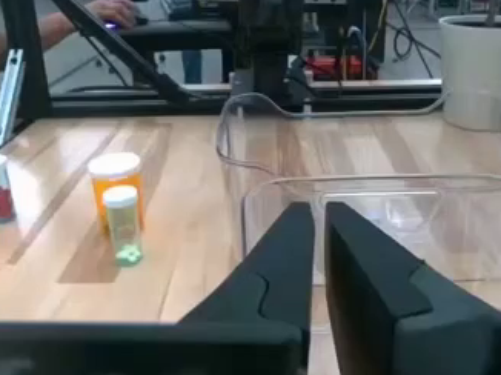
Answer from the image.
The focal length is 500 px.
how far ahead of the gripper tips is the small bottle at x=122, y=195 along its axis 243 millimeters.
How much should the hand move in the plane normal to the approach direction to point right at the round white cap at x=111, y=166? Left: 134 millimeters, down: 117 millimeters.
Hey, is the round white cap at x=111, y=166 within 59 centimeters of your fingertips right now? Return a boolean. True
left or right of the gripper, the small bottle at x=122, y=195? Left.
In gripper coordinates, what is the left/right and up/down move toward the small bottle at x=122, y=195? Left: 116 millimeters, down: 124 millimeters.
